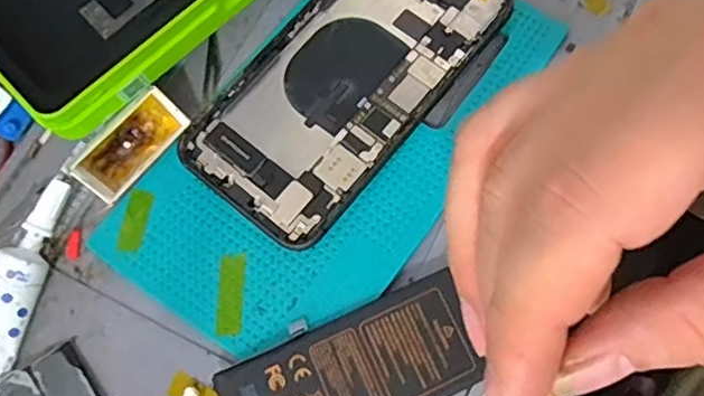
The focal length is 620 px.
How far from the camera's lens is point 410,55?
27.0cm

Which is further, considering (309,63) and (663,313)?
(309,63)

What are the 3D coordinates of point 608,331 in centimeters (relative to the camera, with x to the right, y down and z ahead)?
(5.7, 3.0, 13.3)

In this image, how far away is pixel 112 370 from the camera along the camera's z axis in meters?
0.25

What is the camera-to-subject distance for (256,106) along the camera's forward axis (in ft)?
0.89

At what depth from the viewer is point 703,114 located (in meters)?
0.10

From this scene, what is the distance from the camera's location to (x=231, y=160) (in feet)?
0.86

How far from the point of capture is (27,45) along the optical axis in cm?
26.4

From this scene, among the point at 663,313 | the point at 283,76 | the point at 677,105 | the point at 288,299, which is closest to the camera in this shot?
the point at 677,105

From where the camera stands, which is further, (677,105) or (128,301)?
(128,301)

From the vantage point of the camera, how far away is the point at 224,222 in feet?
0.86

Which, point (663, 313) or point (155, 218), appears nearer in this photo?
point (663, 313)

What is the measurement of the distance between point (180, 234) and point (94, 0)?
0.350 ft

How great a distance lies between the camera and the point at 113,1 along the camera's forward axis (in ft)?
0.89

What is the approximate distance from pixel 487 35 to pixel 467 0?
0.061ft

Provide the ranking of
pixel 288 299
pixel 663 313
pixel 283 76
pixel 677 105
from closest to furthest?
pixel 677 105
pixel 663 313
pixel 288 299
pixel 283 76

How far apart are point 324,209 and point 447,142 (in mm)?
59

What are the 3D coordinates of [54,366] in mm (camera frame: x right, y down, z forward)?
(-114, 65, 251)

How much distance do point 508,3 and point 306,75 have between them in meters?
0.10

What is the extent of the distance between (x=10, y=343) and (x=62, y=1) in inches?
5.57

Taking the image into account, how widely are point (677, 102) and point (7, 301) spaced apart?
248mm

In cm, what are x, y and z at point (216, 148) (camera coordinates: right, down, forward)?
(-5.6, -2.1, 26.5)

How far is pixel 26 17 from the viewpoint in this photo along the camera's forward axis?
269 mm
